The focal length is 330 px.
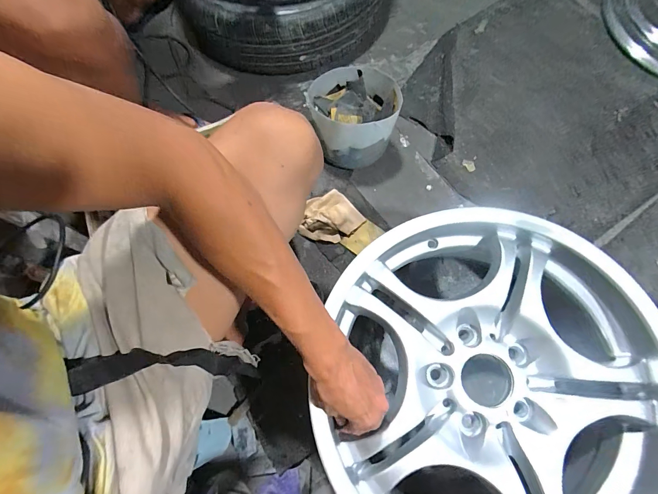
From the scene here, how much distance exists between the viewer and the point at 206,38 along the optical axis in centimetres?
83.6

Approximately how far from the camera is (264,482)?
0.590m

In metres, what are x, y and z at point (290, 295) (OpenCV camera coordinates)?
(-0.036, 0.046, 0.311)

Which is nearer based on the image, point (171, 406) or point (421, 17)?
point (171, 406)

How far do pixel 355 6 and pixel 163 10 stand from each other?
520mm

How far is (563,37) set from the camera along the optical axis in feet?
2.591

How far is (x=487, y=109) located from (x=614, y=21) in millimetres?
482

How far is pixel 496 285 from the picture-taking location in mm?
460

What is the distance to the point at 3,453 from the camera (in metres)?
0.190

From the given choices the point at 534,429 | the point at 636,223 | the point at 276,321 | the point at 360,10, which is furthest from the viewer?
the point at 360,10

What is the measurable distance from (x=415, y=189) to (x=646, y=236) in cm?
45.3

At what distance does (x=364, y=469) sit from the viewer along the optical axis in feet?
1.410

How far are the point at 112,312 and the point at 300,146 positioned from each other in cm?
24.8

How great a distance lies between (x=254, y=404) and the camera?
611 millimetres

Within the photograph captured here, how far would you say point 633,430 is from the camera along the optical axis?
43.1 cm

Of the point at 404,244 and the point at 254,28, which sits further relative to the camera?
the point at 254,28

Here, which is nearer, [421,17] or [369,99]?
[369,99]

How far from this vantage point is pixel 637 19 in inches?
32.76

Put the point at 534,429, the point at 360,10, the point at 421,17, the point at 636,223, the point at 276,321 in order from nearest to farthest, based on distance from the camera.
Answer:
the point at 276,321, the point at 534,429, the point at 636,223, the point at 360,10, the point at 421,17

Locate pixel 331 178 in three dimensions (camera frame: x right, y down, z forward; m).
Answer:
(0.004, -0.150, 0.728)

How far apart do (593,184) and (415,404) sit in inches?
23.89

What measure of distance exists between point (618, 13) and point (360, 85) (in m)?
0.761

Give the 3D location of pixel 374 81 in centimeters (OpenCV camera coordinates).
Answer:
(8.8, -32.3, 65.2)
